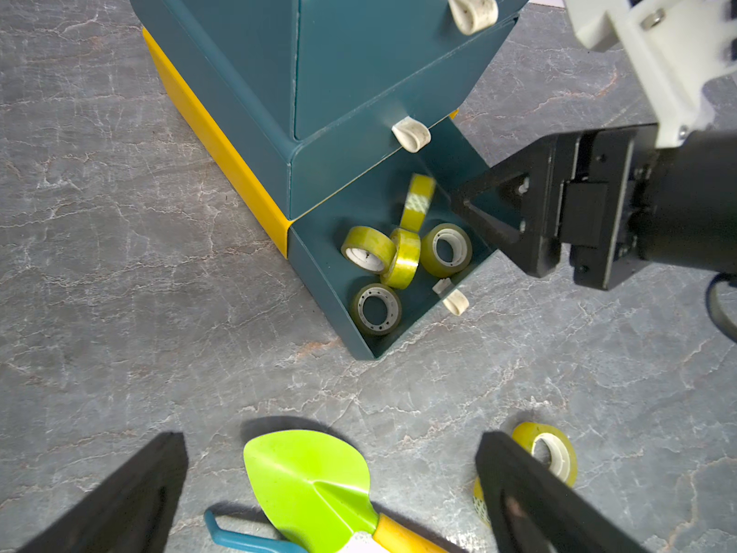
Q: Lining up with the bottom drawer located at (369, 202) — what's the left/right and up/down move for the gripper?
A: right: 1.8 in, up: 0.2 in
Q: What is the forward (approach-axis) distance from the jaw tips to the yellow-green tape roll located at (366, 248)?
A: 6.9 in
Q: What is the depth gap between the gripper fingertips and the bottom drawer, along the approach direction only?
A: 9.8 in
